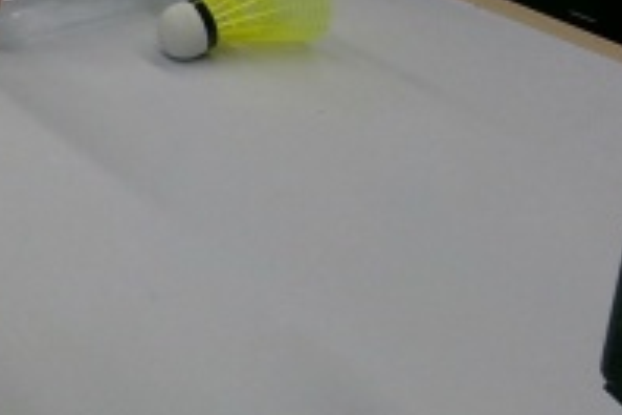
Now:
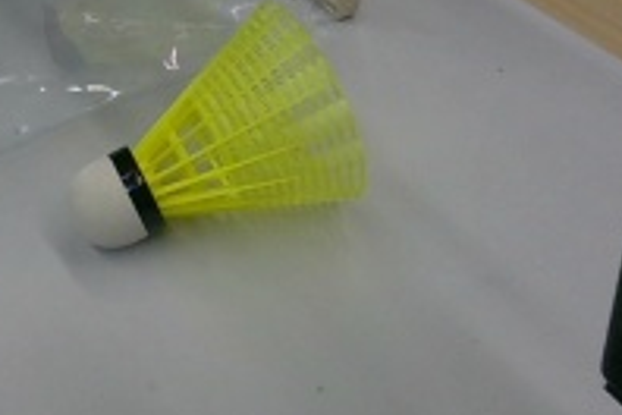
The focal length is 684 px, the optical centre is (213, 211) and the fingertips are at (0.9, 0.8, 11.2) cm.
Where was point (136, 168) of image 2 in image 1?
[203, 3]
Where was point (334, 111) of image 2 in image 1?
out of view
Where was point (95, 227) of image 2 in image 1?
[178, 40]
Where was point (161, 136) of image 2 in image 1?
out of view
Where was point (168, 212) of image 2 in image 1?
[220, 32]
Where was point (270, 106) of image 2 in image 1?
out of view
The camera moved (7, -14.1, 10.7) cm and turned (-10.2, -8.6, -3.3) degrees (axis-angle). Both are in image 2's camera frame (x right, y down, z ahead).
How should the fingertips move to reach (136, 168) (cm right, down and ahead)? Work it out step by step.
Match in image 1: (203, 3)
Lens distortion: small
With the camera's turn undone = (203, 3) rotated by (10.2, 8.6, 3.3) degrees = (326, -140)
Shift in y = -140 − 168 = -308 px
Pixels from centre = -140 − 211 = -351 px
Depth = (focal length × move down − pixels from centre × move ahead) / shift = (684 × (-14.1) − (-351) × 10.7) / (-308) = (-9644.4 − (-3755.7)) / (-308) = -5888.7 / (-308) = 19.1 cm
Right of the camera = (x − centre x) × depth / focal length = (136 − 213) × 19.1 / 684 = -2.2 cm
Down from the camera = (y − centre y) × depth / focal length = (168 − 211) × 19.1 / 684 = -1.2 cm
Offset = (right, down, depth) − fingertips = (-2.2, -1.2, 19.1) − (0.9, 0.8, 11.2) = (-3.1, -2.0, 7.9) cm
If I closed now, would that point be between the fingertips? no
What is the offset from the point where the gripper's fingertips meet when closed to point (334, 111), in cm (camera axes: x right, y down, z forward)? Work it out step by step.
Match in image 1: out of view, so can't triangulate
Depth ≈ 18.0 cm
Right of the camera = (x − centre x) × depth / focal length = (334 − 213) × 18.0 / 684 = 3.2 cm
Down from the camera = (y − centre y) × depth / focal length = (111 − 211) × 18.0 / 684 = -2.6 cm
Offset = (right, down, depth) − fingertips = (3.2, -2.6, 18.0) − (0.9, 0.8, 11.2) = (2.3, -3.4, 6.8) cm
If I closed now, would that point be between the fingertips? no
